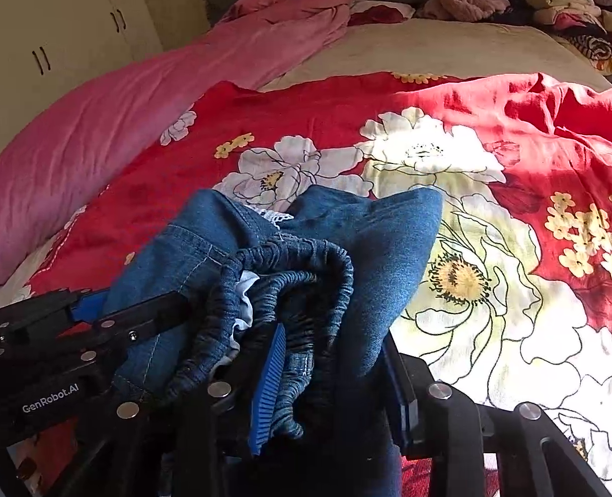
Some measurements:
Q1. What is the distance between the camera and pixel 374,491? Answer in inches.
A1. 3.3

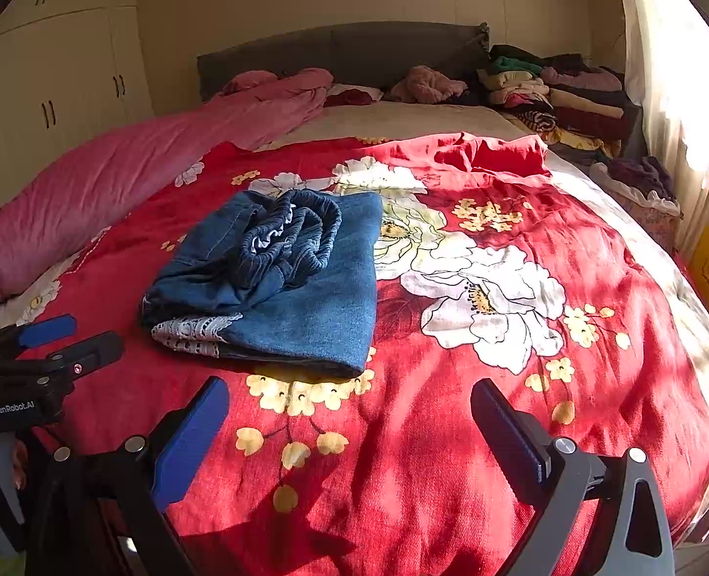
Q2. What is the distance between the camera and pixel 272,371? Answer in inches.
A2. 7.7

